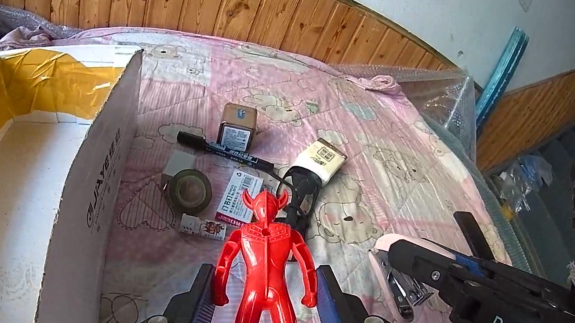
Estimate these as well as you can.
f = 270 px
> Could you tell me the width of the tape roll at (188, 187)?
4.8 cm.
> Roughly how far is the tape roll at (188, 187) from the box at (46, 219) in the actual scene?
16.5 cm.
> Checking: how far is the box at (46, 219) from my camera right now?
21.4 cm.
